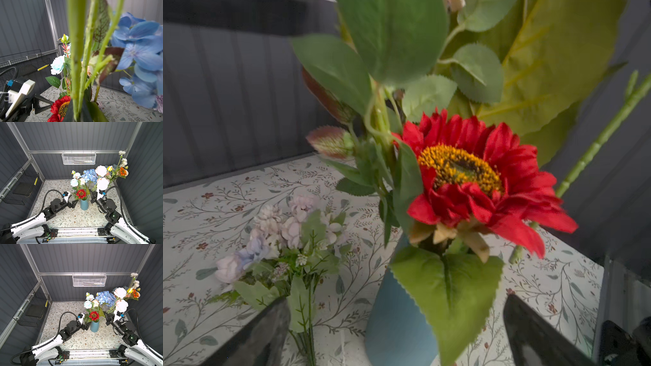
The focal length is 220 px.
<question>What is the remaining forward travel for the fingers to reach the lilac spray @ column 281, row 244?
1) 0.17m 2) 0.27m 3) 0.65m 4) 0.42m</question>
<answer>1</answer>
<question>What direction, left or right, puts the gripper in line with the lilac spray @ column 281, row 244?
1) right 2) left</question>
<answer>2</answer>
